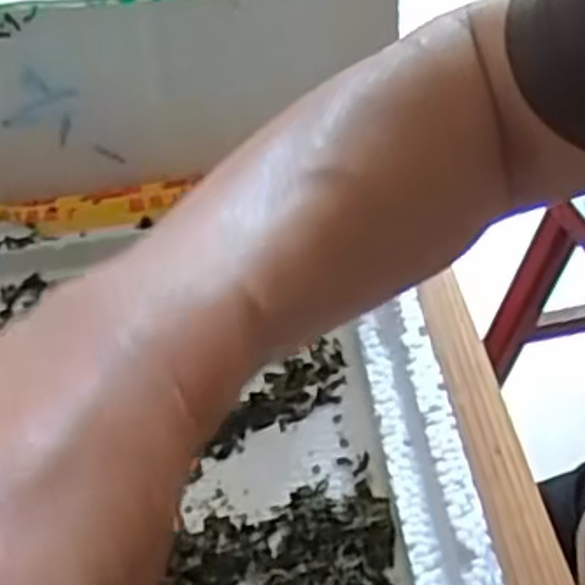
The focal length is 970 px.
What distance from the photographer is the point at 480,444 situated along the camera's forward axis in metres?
0.465

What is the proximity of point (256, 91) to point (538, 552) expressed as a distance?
0.280 meters

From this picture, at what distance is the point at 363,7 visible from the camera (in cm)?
50.0

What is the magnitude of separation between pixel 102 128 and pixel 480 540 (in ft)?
1.016

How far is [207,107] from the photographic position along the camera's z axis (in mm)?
541

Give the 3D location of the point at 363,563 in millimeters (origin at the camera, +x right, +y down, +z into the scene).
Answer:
(28, 107, 390)

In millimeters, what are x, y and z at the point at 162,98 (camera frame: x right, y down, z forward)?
(-72, -107, 529)

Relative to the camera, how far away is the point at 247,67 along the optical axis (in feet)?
1.718

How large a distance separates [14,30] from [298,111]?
0.237 m

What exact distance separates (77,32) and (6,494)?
1.209ft

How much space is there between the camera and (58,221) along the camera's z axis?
0.532 metres

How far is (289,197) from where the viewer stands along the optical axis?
0.263 m

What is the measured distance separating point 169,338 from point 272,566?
0.684 ft

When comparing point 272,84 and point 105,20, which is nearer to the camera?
point 105,20

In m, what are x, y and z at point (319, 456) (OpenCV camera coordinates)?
(0.012, 0.072, 0.435)

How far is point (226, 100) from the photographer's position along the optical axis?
53.9 centimetres

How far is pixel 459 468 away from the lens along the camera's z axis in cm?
38.8

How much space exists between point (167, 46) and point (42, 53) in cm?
6.5

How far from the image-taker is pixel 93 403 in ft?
0.627
